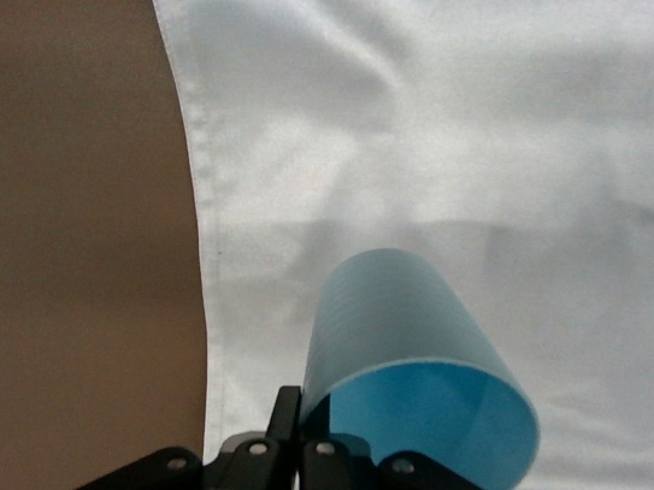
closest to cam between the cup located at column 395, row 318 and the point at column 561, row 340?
the cup located at column 395, row 318
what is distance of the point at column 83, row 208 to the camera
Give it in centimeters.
roughly 26.4 centimeters
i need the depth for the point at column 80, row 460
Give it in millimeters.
roughly 328 millimeters
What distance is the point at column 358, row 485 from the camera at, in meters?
roughly 0.102 meters
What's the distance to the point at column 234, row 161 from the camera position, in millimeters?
roughly 245 millimeters
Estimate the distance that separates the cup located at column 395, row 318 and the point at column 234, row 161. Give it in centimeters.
roughly 14.1 centimeters
